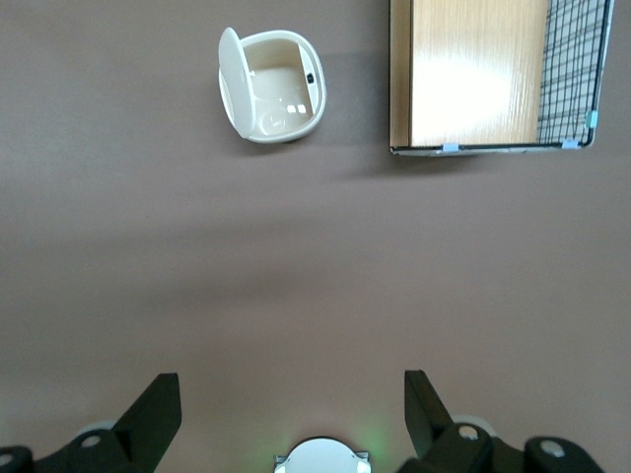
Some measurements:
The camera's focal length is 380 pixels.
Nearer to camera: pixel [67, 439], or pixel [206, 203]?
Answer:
Pixel [206, 203].
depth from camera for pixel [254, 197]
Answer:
Approximately 64.4 centimetres.
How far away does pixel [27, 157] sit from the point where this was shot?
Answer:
Approximately 63.4 centimetres.
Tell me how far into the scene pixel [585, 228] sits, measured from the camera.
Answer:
Approximately 64.8 centimetres.
